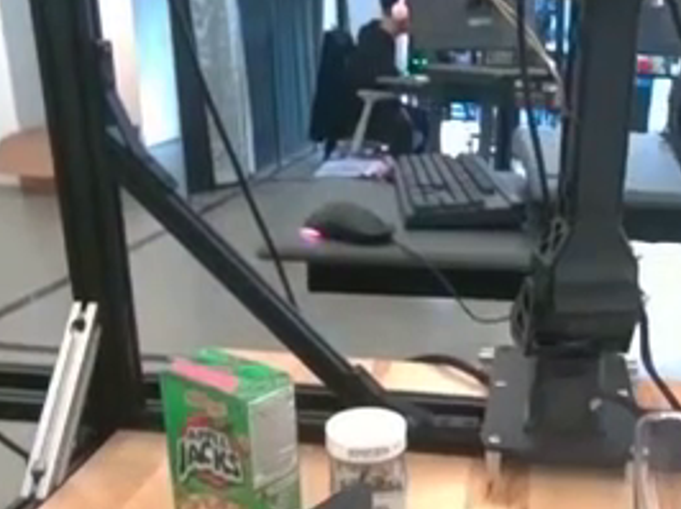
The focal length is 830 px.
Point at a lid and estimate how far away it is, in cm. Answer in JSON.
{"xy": [362, 428], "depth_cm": 46.2}
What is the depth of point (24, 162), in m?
5.13
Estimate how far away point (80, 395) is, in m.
0.62
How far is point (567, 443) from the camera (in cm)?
63.7
